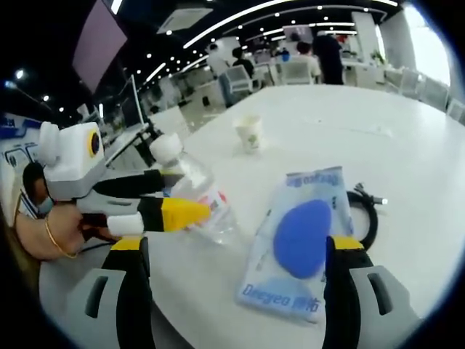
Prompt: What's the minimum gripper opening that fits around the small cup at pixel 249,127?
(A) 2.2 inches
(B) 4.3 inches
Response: A

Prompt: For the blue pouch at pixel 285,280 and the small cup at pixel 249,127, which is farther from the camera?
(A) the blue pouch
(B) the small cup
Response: B

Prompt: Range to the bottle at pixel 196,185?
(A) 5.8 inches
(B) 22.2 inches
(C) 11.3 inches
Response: A

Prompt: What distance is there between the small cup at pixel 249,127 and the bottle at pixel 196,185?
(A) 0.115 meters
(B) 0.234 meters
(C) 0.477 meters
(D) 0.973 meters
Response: B

